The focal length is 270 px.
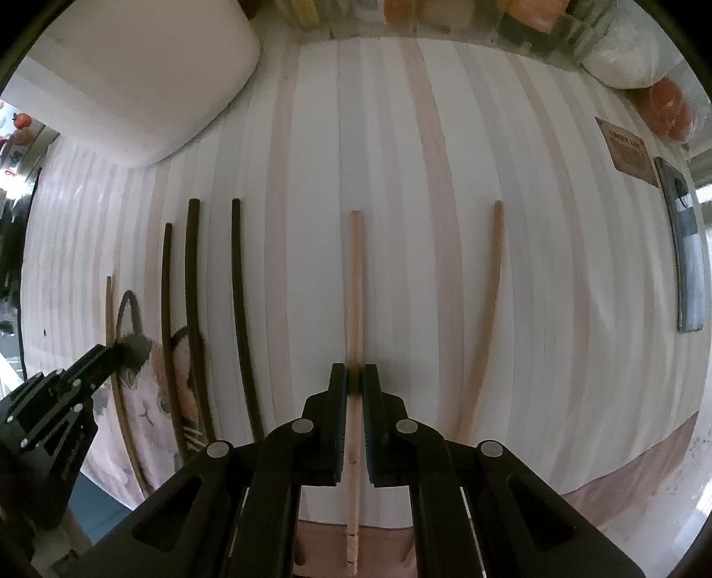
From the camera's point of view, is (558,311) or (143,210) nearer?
(558,311)

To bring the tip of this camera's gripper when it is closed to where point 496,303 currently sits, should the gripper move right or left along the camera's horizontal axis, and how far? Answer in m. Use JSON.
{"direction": "right", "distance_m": 0.068}

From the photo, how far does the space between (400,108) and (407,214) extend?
7.0cm

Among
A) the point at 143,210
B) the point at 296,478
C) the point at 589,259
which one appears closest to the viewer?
the point at 296,478

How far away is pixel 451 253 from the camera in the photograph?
0.420 feet

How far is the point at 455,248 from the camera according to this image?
128mm

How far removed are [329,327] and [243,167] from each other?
0.356ft

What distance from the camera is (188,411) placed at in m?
0.14

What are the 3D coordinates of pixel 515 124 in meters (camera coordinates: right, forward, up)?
(0.097, 0.121, 0.109)

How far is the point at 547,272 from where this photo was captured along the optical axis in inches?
4.74

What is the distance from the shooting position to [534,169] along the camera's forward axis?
0.396 ft

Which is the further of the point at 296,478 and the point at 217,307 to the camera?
the point at 217,307

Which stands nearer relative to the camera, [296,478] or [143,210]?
[296,478]

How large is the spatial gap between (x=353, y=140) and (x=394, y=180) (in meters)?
0.04

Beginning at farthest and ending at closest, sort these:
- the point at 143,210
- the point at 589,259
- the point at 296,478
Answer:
the point at 143,210 → the point at 589,259 → the point at 296,478

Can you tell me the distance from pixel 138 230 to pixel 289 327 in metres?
0.14

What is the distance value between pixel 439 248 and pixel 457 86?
0.369 ft

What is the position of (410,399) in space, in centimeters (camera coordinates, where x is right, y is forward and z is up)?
(2.7, 13.0, -4.8)

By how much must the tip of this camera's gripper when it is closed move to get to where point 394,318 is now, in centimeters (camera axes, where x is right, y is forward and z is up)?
(1.7, 0.2, 2.9)

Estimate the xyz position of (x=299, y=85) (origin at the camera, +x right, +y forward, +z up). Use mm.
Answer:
(-38, 138, 144)

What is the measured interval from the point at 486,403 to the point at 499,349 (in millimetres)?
29

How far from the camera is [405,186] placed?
0.428 ft

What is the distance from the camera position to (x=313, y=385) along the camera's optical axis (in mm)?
136

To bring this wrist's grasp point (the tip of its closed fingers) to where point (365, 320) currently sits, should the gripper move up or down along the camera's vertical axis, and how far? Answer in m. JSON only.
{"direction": "up", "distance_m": 0.028}

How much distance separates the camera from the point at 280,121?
0.14 meters

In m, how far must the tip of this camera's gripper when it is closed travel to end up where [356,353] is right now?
0.01

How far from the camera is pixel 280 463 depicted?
0.197 feet
